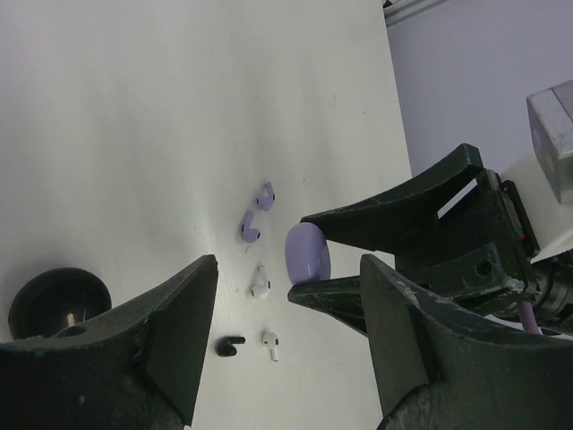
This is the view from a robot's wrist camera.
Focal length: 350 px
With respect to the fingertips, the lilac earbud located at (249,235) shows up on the left side of the frame.
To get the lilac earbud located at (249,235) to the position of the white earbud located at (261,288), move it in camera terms 0.011m to the right, 0.050m down and 0.005m forward.
